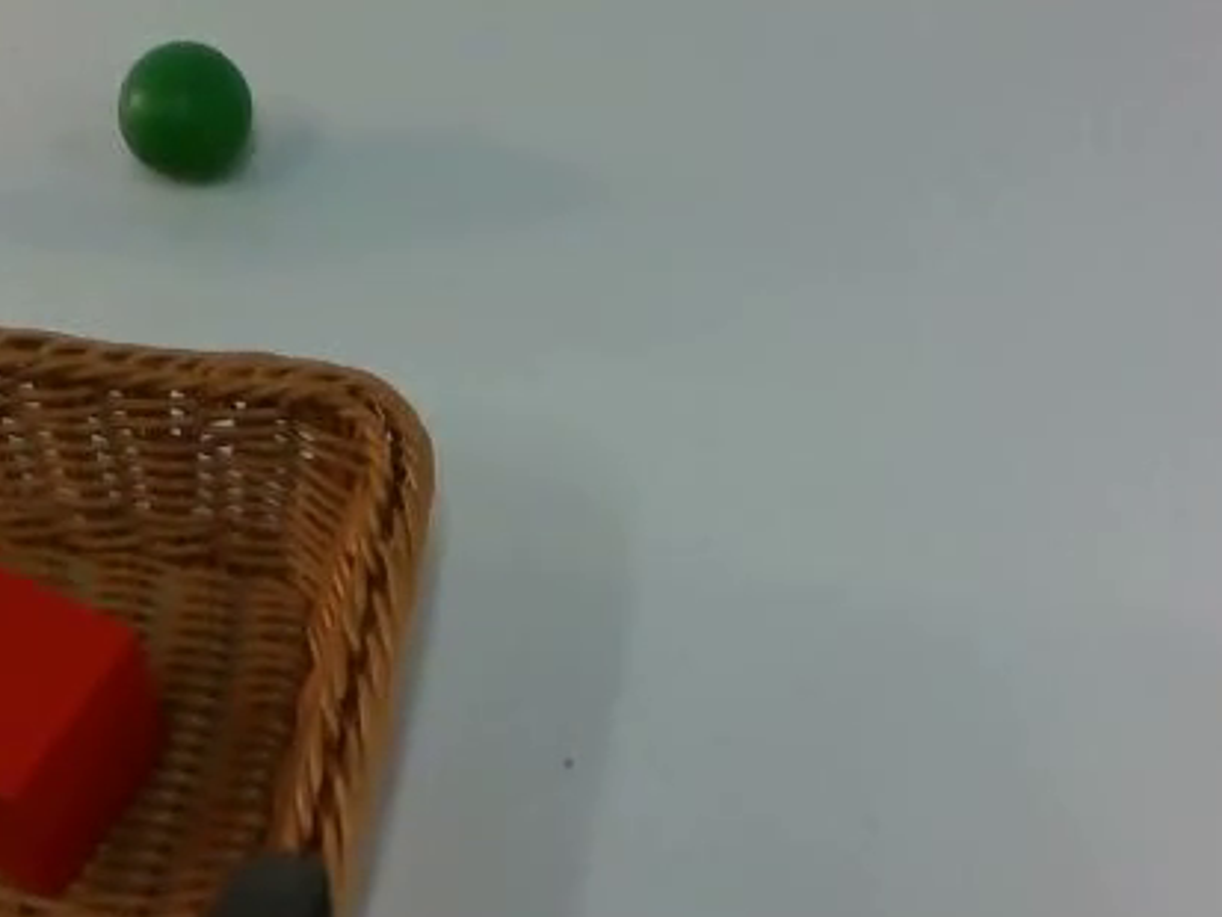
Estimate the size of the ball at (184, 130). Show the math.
Actual size ≈ 4.3 cm
Edge pixels: (184, 42), (184, 178)
Size in pixels = 178 - 42 = 136 px
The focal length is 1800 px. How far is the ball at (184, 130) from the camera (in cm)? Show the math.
Distance from the camera = focal length · actual size / size in pixels = 1800 · 4.3 / 136 = 56.9 cm
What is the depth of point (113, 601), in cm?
47.5
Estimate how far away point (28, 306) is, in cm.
56.7
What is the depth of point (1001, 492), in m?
0.492
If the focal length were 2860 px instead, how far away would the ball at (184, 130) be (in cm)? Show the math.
Distance from the camera = focal length · actual size / size in pixels = 2860 · 4.3 / 136 = 90.4 cm
